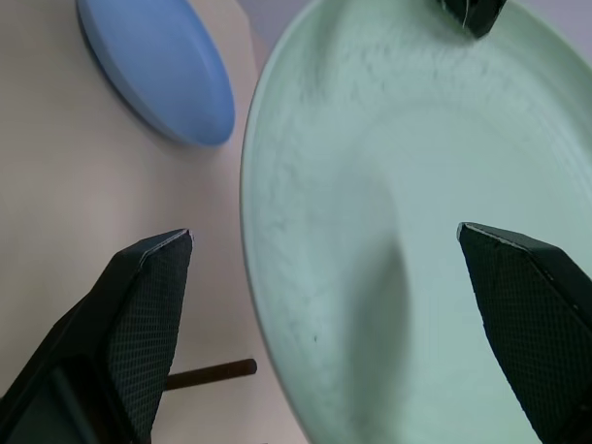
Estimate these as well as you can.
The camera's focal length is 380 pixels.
1. At what distance from the camera does the green plate at pixel <388, 209> appear? Roughly is fine. Say it as you would aloud.
Thirteen centimetres
2. Is pixel <541, 23> or pixel <327, 188> the nearer one?
Pixel <327, 188>
3. distance from camera to pixel <511, 83>? Roughly is fine. Say it as you would aloud.
Seventeen centimetres
4. Answer this for the image: pixel <400, 253> closer to the camera than pixel <518, 36>?
Yes
5. Give me the range from the camera to pixel <342, 13>. Roughly is fine. Say it as you would aloud.
Thirteen centimetres
6. how far away is pixel <331, 52> from the camera in this shot
Roughly is fine. Say it as you would aloud.
Thirteen centimetres
7. Can you estimate how far pixel <342, 13> is from the green plate at pixel <388, 209>? Roughly is fine. Say it as you would aloud.
Seven centimetres
8. How far is pixel <541, 23> from pixel <331, 52>? Roughly is fine. Say it as you would aloud.
Eleven centimetres
